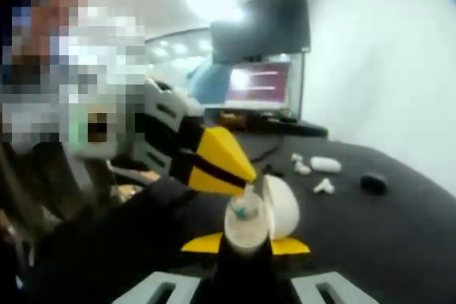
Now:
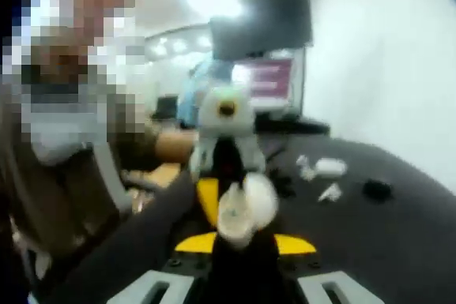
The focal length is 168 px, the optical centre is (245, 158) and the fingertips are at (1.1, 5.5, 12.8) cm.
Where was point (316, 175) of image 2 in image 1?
[311, 170]
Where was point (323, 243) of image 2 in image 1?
[317, 243]
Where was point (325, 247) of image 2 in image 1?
[319, 247]
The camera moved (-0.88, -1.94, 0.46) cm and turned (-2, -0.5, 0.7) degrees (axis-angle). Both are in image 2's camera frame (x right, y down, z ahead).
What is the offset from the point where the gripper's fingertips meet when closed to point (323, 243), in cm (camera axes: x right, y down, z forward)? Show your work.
In image 1: (317, 243)
Lens distortion: too large to triangulate
Depth ≈ 13.9 cm
Right of the camera ≈ 7.8 cm
Down from the camera ≈ 8.5 cm
Offset = (right, down, depth) − fingertips = (7.8, 8.5, 13.9) − (1.1, 5.5, 12.8) = (6.7, 3.0, 1.1) cm
Would the fingertips close on that exact spot? no
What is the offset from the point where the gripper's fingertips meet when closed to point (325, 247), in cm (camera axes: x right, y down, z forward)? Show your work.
In image 1: (319, 247)
Lens distortion: too large to triangulate
Depth ≈ 13.4 cm
Right of the camera ≈ 7.8 cm
Down from the camera ≈ 8.7 cm
Offset = (right, down, depth) − fingertips = (7.8, 8.7, 13.4) − (1.1, 5.5, 12.8) = (6.7, 3.2, 0.6) cm
Would the fingertips close on that exact spot? no
